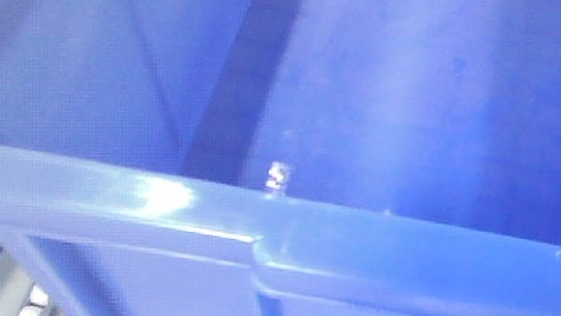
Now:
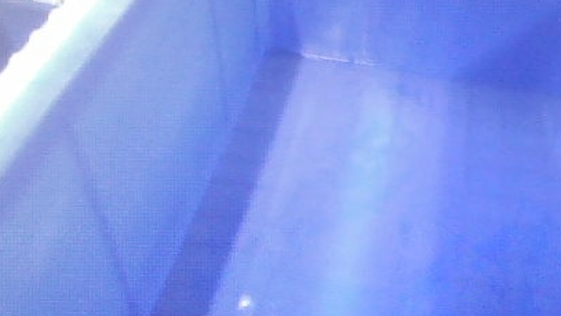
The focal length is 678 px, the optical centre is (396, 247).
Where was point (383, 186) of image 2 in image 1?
[437, 19]
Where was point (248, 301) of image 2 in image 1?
[292, 133]
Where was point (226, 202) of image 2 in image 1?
[268, 29]
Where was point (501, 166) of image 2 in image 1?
out of view
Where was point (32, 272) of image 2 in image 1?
[65, 76]
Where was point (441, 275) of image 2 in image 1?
[496, 117]
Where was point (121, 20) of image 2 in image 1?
out of view
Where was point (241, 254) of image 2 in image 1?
[284, 86]
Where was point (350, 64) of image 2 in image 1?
out of view
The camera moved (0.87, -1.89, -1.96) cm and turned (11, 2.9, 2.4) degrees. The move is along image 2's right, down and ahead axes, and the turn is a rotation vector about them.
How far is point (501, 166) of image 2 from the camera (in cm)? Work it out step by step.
In image 1: out of view, so can't triangulate
Depth by eye ≈ 54.3 cm
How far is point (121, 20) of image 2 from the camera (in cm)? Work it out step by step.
In image 1: out of view, so can't triangulate
Depth by eye ≈ 32.6 cm
